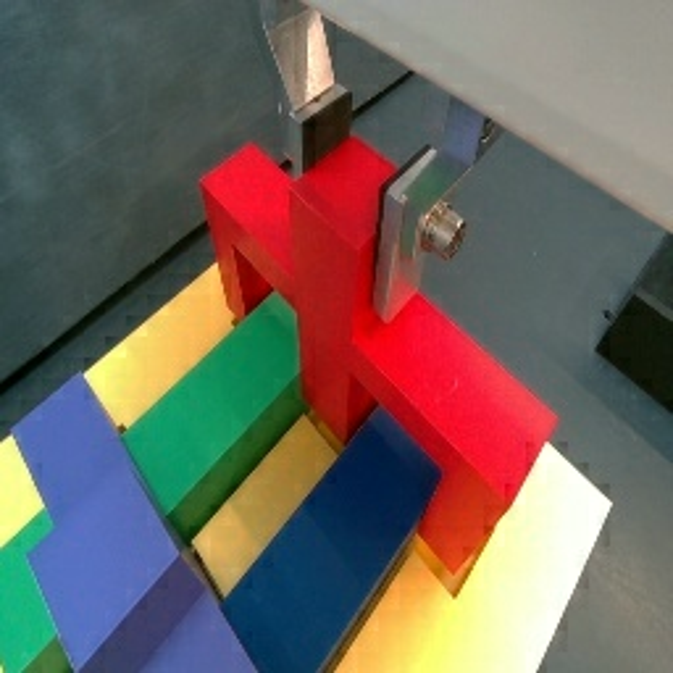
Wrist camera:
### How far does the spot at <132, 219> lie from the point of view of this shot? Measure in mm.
312 mm

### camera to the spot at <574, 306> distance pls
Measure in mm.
318 mm

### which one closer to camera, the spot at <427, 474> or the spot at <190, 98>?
The spot at <427, 474>

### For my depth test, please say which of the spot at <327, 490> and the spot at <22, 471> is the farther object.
The spot at <22, 471>

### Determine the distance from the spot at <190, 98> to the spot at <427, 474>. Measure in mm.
289 mm

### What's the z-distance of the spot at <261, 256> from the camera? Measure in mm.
168 mm

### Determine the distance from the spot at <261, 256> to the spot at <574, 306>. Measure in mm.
265 mm

